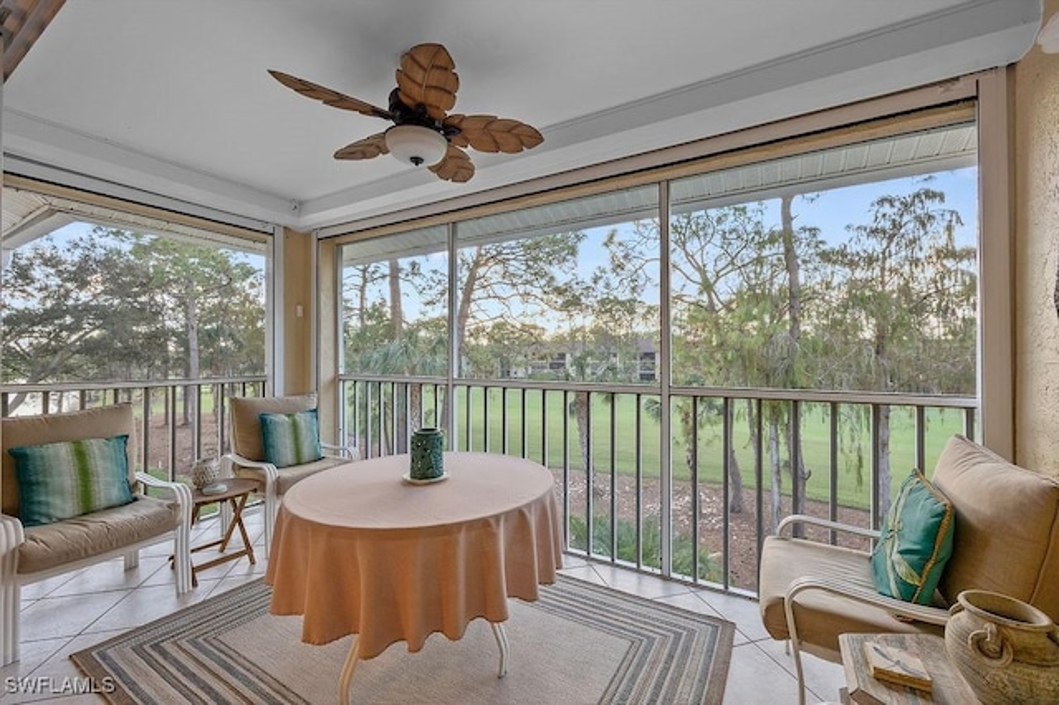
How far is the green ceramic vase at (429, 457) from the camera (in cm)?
186.9
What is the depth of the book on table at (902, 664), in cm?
105.8
